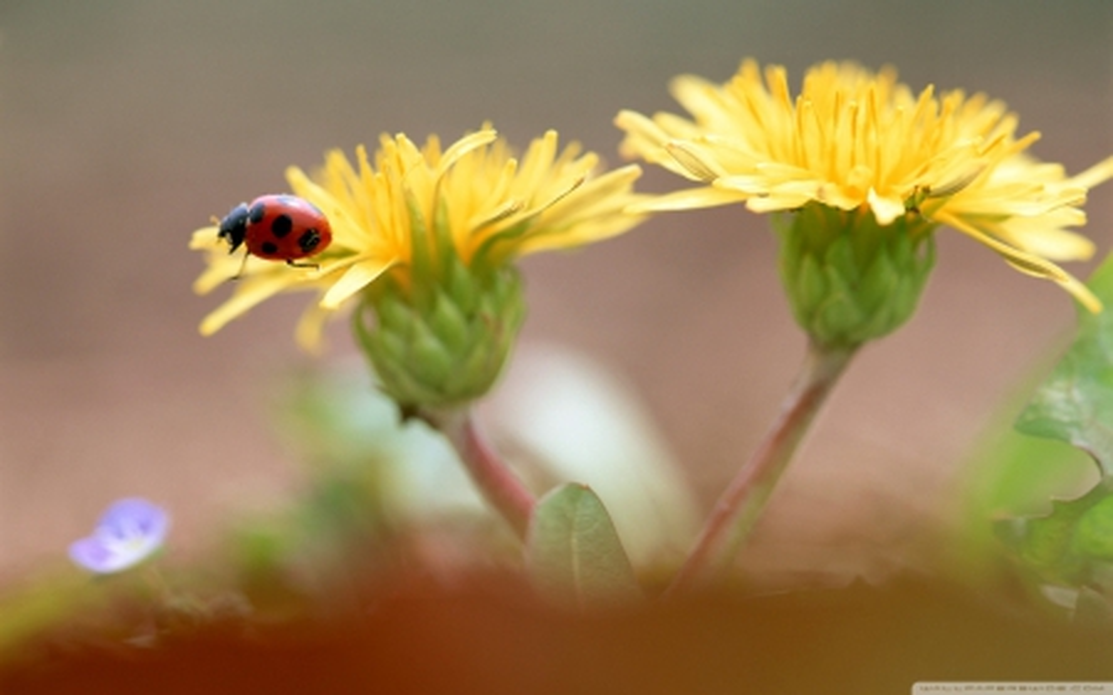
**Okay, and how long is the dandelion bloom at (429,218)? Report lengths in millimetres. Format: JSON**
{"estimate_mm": 30}

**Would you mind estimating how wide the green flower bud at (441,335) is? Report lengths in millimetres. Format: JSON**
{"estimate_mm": 11}

